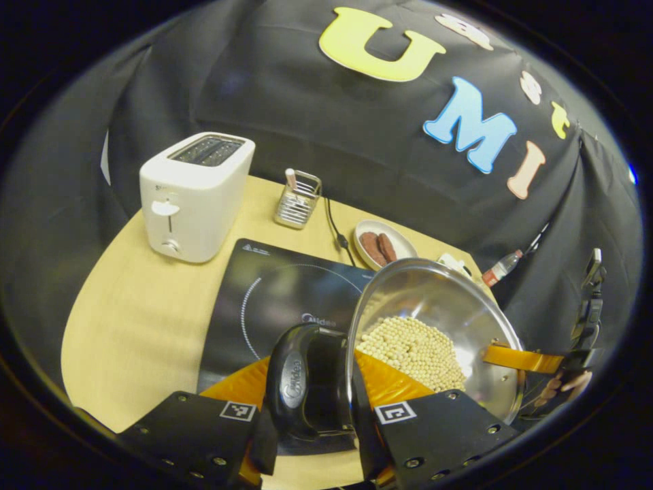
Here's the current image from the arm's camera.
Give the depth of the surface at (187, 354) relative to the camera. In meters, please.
0.213 meters
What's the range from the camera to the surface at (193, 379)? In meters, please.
0.191 meters
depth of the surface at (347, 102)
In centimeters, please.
48.2 centimeters
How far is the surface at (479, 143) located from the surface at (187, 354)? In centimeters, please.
102.5 centimeters
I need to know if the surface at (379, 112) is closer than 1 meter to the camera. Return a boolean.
true
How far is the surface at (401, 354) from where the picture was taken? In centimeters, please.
19.6 centimeters
